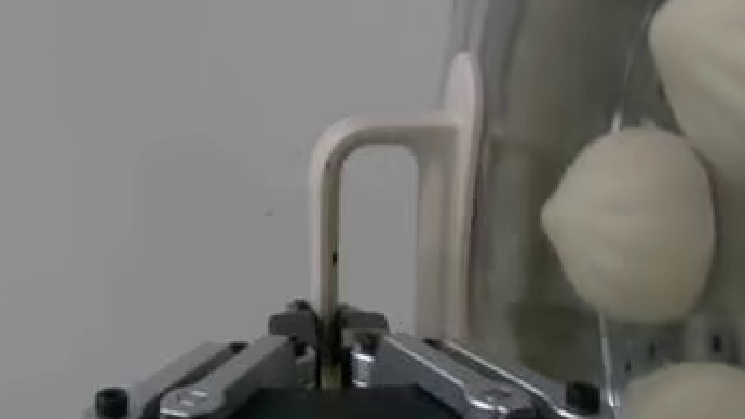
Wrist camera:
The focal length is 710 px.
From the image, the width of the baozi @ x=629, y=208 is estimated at 6.3 cm.
